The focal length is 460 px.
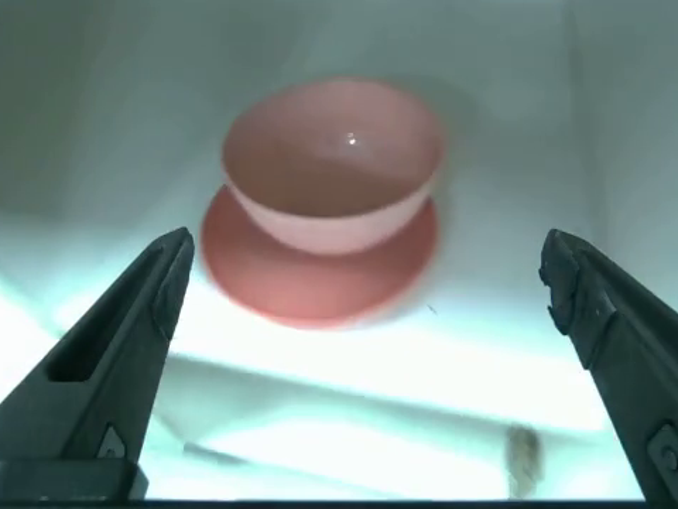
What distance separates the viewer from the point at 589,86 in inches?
16.92

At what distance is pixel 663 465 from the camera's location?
0.253ft

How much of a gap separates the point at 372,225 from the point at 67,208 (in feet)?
0.880

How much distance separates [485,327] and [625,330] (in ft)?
0.731

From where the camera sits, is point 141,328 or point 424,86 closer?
point 141,328

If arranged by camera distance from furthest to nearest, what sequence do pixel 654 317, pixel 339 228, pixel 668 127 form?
pixel 668 127, pixel 339 228, pixel 654 317

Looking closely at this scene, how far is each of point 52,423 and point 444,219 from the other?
0.316m

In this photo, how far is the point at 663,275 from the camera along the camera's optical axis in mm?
320

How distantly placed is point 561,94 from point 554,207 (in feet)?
0.427

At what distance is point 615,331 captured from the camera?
3.65 inches

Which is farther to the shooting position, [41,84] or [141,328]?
[41,84]

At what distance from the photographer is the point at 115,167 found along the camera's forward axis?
0.404m

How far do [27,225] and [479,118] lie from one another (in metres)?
0.393

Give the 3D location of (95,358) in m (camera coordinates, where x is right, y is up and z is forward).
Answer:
(-0.044, -0.019, 0.083)

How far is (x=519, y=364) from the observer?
0.955ft

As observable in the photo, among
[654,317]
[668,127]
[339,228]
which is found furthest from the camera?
[668,127]

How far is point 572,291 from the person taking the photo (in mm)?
108

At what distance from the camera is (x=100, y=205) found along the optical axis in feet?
1.248

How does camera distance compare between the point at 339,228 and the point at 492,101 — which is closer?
the point at 339,228

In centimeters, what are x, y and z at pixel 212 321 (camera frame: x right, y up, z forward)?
(-8.7, -4.6, 31.6)

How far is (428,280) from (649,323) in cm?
23.7

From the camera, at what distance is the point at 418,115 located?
1.057 feet

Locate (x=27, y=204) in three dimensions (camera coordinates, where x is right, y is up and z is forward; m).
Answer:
(-0.265, 0.043, 0.388)
